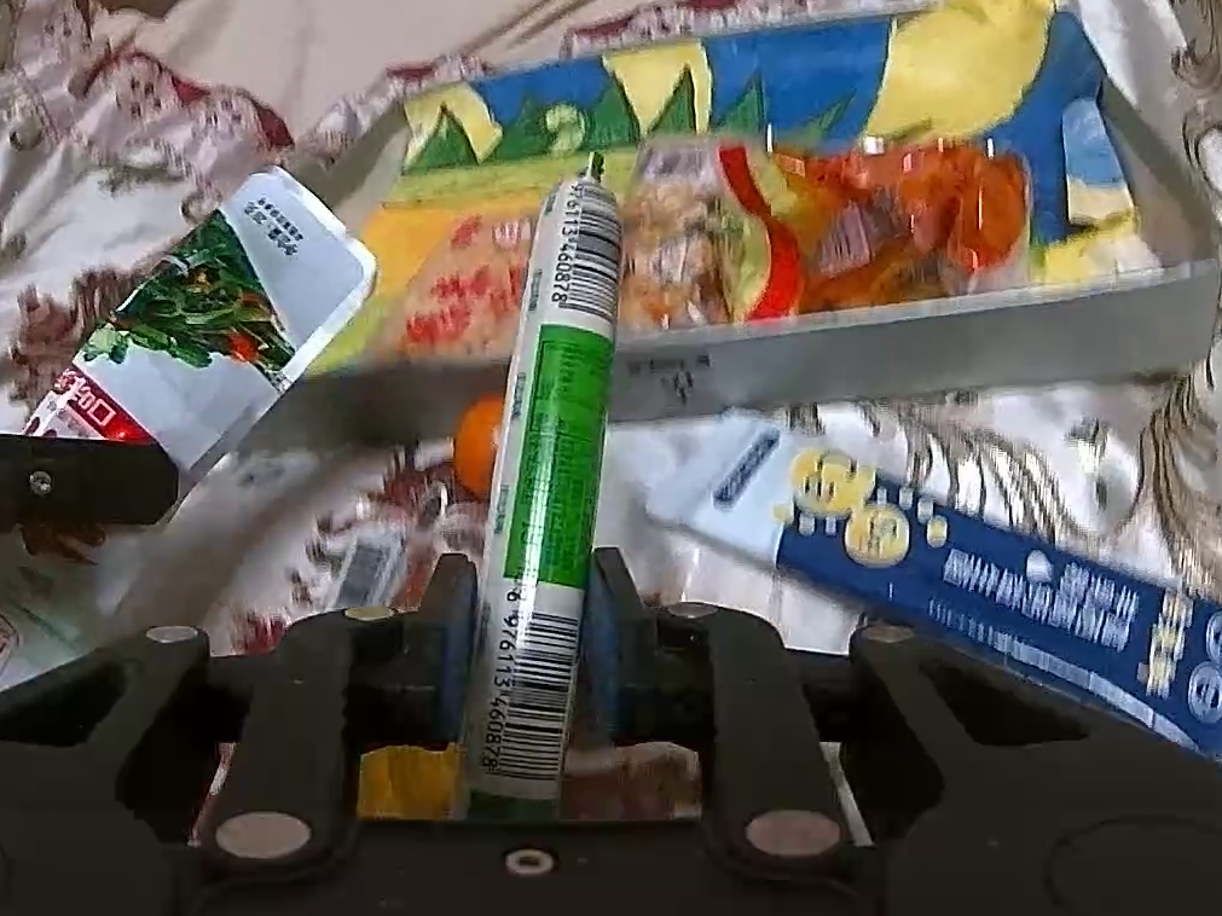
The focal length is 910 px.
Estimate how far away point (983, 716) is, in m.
0.07
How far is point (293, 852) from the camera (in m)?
0.05
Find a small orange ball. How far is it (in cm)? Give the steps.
Pixel: (469, 442)
Edge pixels: (468, 491), (483, 398)
Span in pixels = √((483 − 468)² + (491 − 398)²) = 94 px
Real span ≈ 2.8 cm
Depth = focal length × real span ÷ span in pixels = 910 × 2.8 ÷ 94 = 27.1 cm
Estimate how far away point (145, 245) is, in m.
0.46
